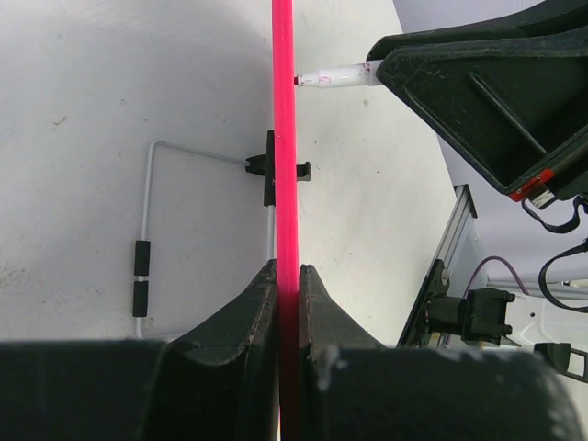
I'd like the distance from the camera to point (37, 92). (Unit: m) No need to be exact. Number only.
0.25

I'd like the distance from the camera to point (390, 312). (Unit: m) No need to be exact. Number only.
0.59

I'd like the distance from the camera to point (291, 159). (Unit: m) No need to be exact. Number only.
0.12

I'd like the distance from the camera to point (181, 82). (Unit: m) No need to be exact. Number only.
0.33

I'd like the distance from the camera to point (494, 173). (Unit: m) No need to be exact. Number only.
0.18

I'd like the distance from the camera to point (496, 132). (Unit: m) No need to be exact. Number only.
0.17

